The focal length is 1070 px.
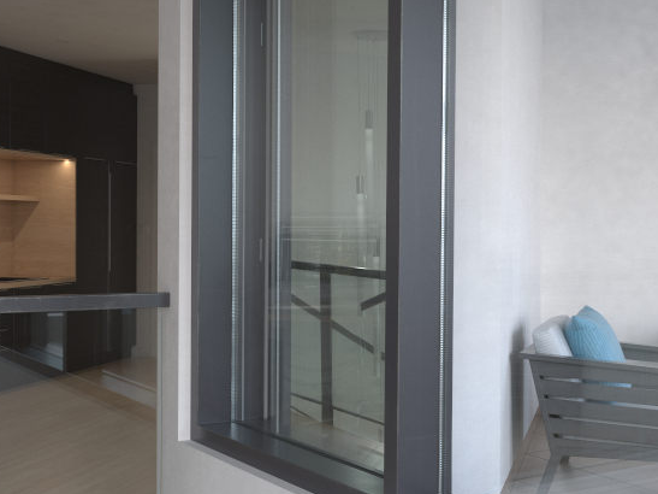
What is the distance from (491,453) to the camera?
2468 mm

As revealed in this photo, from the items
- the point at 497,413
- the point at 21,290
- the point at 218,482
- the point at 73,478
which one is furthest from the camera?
the point at 21,290

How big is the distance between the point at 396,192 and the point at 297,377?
0.93 meters

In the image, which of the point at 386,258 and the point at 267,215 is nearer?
the point at 386,258

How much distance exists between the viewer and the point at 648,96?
2.03 meters

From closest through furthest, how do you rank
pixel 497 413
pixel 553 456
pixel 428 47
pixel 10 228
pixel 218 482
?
pixel 553 456 → pixel 497 413 → pixel 428 47 → pixel 218 482 → pixel 10 228

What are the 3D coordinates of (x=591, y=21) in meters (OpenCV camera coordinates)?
(0.54, -0.47, 2.17)

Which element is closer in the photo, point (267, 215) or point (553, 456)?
point (553, 456)

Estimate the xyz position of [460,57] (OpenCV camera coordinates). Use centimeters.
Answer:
(32, -46, 257)

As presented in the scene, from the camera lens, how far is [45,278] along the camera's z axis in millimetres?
9282

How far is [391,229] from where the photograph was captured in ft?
8.56

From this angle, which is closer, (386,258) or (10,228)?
(386,258)

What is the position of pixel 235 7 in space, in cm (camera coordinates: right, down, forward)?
(-32, -81, 368)

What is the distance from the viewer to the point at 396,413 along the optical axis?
2.59 meters

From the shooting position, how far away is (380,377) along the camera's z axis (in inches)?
114

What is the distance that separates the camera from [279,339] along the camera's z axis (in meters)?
3.41

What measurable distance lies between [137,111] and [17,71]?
215 centimetres

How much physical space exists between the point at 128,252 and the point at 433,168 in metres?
8.34

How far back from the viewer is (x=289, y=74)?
335cm

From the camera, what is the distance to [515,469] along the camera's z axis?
94.1 inches

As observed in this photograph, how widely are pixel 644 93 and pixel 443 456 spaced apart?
3.49ft

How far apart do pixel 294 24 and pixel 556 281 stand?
1424 mm

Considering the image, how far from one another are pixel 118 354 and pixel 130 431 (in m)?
0.27
